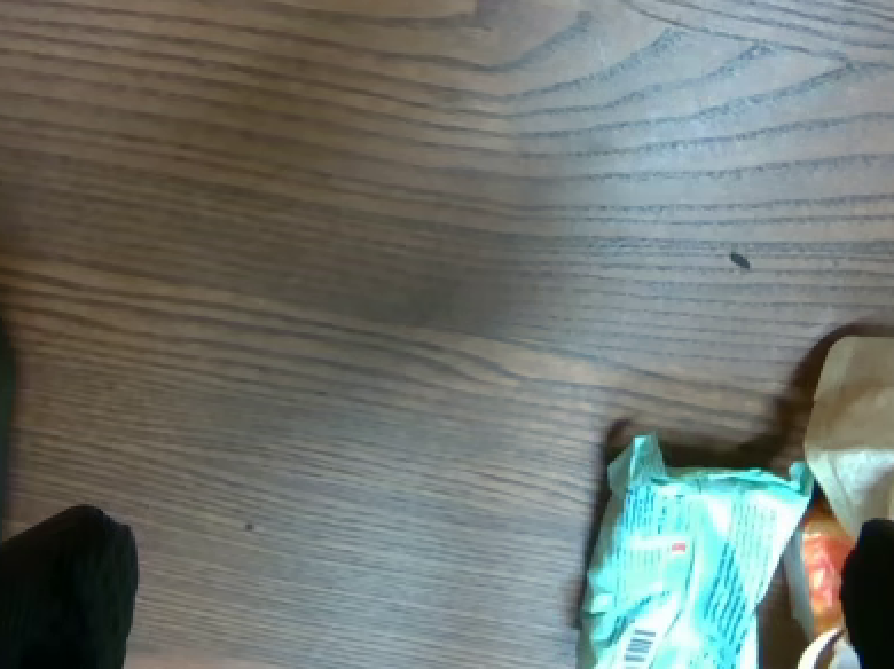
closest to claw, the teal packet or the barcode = teal packet
